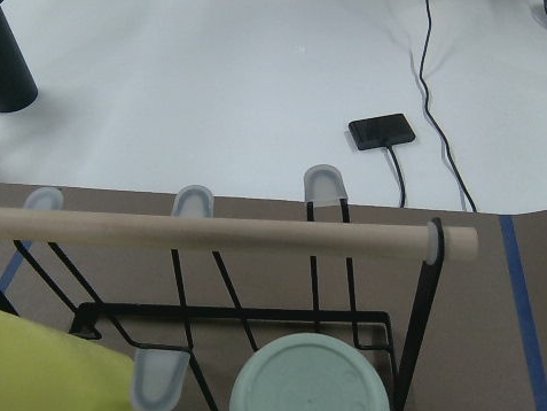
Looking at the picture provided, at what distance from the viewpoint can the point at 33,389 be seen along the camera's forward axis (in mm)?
209

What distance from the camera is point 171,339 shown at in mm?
384

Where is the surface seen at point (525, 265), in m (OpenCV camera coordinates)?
(0.195, 0.047, 0.412)

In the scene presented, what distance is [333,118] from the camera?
714 mm

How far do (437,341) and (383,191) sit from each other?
10.67 inches

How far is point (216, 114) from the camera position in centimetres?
73.4

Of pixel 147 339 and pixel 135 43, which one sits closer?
pixel 147 339

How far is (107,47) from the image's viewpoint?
0.869 m

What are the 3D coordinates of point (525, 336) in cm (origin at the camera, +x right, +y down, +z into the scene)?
(17.7, 9.2, 37.2)

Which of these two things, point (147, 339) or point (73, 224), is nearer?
point (73, 224)

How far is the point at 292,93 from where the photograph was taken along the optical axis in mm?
757

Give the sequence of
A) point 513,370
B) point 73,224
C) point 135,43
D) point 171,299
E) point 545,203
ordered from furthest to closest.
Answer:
point 135,43, point 545,203, point 171,299, point 513,370, point 73,224

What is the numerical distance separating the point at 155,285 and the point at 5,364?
21.7 centimetres

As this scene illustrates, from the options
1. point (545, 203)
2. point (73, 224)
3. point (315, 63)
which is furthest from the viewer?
point (315, 63)

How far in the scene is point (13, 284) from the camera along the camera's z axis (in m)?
0.427

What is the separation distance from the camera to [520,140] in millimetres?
666

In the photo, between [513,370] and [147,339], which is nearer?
[513,370]

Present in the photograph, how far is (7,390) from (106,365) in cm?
4.7

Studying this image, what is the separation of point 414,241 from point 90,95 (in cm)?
67.8

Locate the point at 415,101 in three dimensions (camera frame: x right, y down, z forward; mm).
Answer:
(194, -141, 731)

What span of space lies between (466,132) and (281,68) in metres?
0.285

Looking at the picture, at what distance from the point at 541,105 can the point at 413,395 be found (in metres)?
0.518

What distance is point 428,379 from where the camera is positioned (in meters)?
0.354
